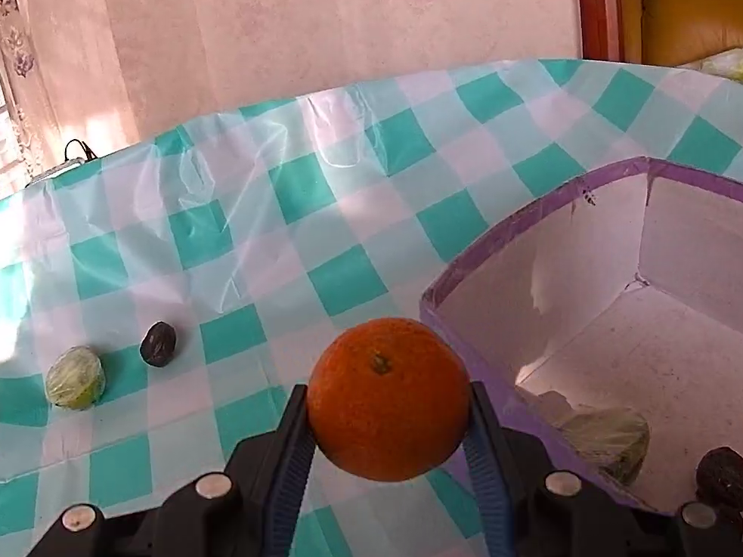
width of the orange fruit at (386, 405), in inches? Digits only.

1.5

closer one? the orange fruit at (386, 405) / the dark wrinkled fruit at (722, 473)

orange fruit

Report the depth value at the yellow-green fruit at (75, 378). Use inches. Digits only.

12.6

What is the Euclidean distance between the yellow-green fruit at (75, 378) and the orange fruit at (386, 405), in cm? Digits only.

34.8

